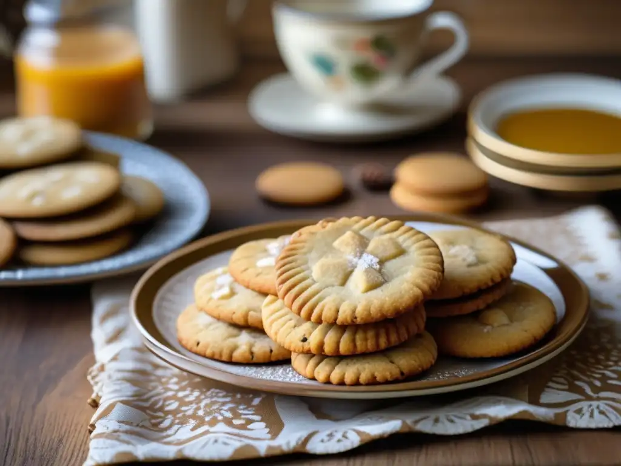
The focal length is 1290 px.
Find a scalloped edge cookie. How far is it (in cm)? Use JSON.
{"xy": [369, 296], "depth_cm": 56.5}
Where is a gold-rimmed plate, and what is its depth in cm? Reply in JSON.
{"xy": [282, 378], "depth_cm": 58.1}
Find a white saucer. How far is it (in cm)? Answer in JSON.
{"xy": [352, 124], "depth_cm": 87.1}
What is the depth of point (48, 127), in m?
0.776
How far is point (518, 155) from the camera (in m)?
0.771
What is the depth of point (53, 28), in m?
0.847
